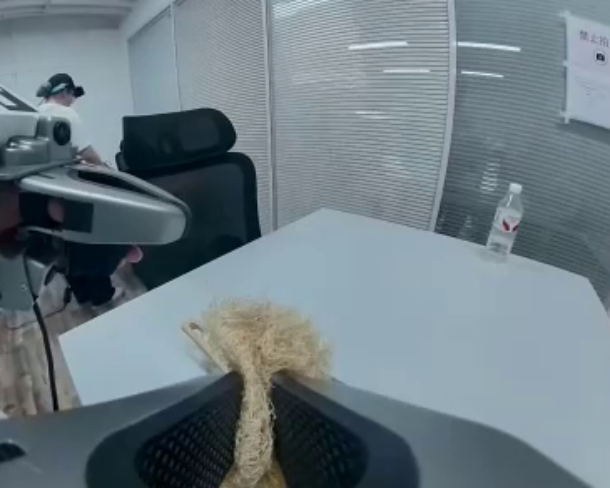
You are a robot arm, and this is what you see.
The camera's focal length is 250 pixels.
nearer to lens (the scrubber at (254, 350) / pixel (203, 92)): the scrubber at (254, 350)
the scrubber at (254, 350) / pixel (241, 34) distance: 1.9 m
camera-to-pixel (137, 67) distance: 1.9 m
